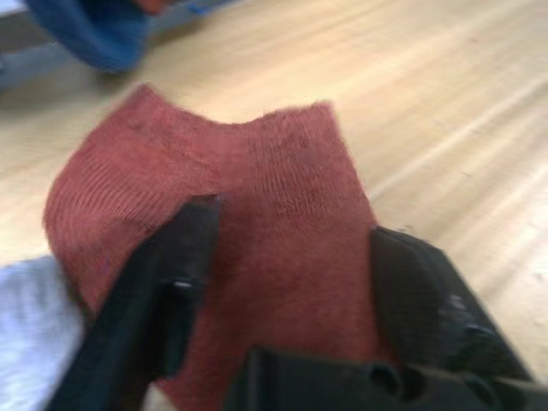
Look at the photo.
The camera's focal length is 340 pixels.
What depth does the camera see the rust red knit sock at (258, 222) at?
About 10.7 centimeters from the camera.
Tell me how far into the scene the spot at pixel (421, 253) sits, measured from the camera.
That's 8.2 centimeters.
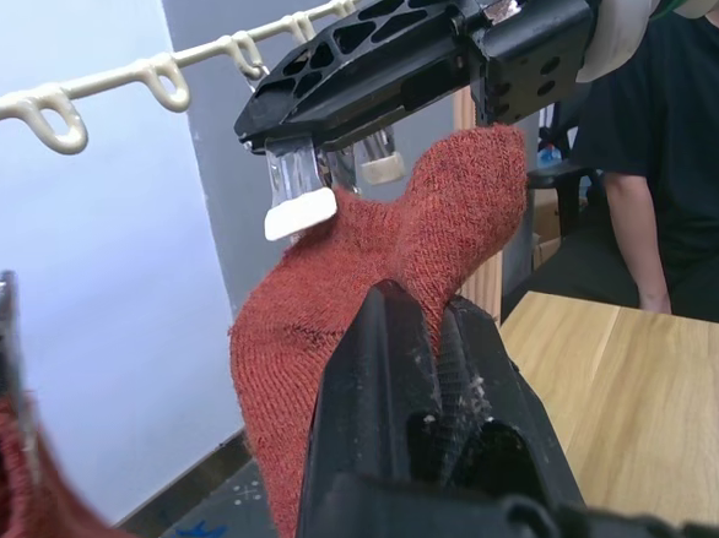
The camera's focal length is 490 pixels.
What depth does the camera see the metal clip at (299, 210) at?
About 13.8 centimeters from the camera.
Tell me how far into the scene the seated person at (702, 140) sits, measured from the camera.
That's 82.6 centimeters.
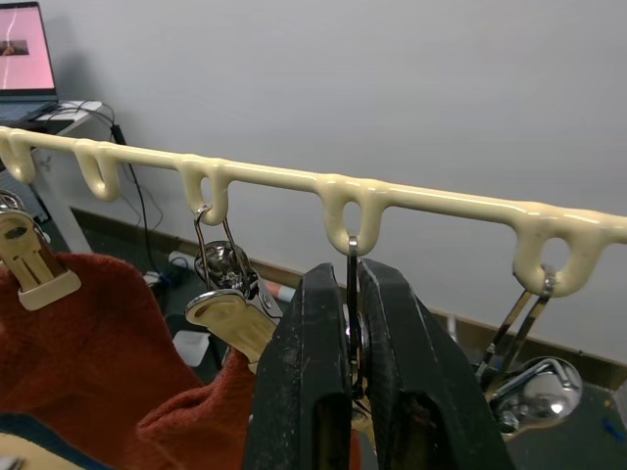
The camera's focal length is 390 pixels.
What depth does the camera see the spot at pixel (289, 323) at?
About 7.4 centimeters from the camera.
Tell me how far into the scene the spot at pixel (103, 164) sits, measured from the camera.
That's 13.4 centimeters.
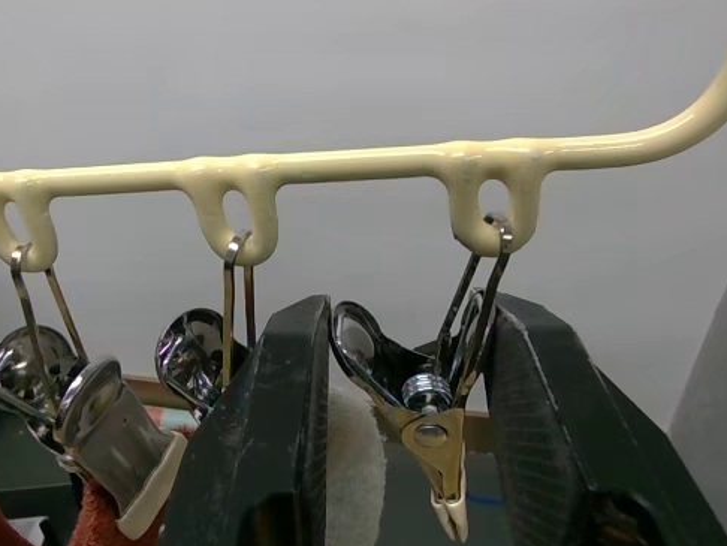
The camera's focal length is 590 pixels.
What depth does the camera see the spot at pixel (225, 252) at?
About 11.1 centimeters from the camera.
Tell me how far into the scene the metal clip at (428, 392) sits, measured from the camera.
That's 10.3 centimeters.
